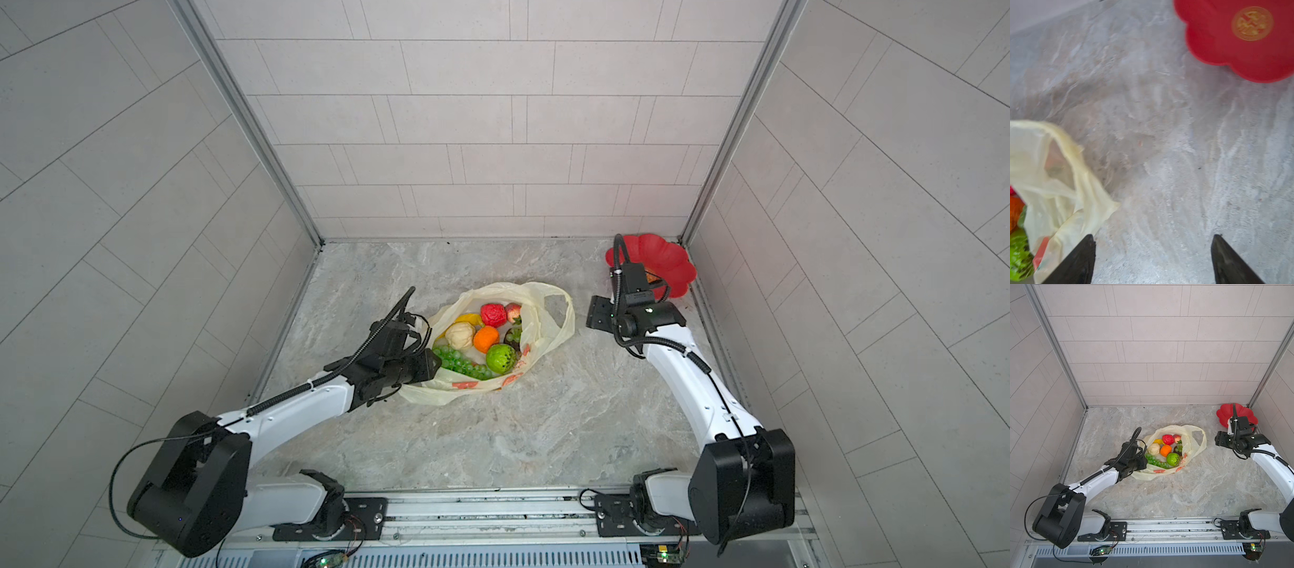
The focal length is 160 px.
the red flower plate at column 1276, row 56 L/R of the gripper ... right
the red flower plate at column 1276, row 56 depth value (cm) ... 25.5
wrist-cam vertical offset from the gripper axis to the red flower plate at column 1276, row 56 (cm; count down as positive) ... -9.8
